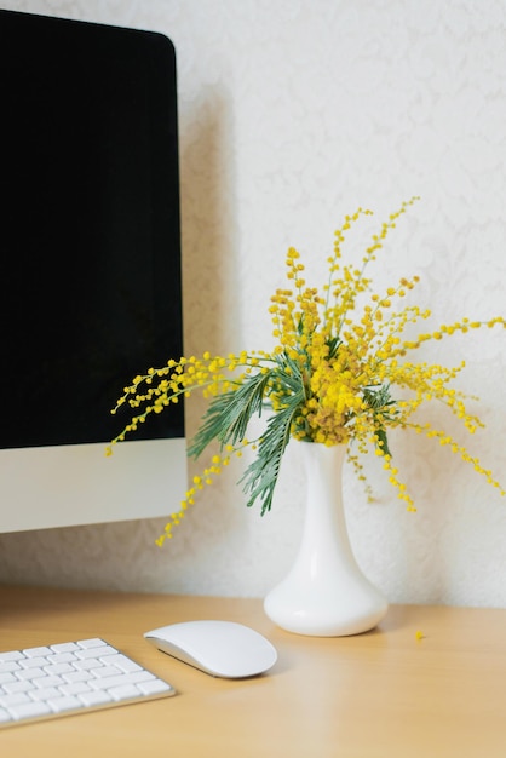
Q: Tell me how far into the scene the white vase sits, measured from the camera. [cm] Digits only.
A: 113.7
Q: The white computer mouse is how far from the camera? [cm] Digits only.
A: 102.5
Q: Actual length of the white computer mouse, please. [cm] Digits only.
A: 10.5
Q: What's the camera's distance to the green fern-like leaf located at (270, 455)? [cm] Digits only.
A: 110.7
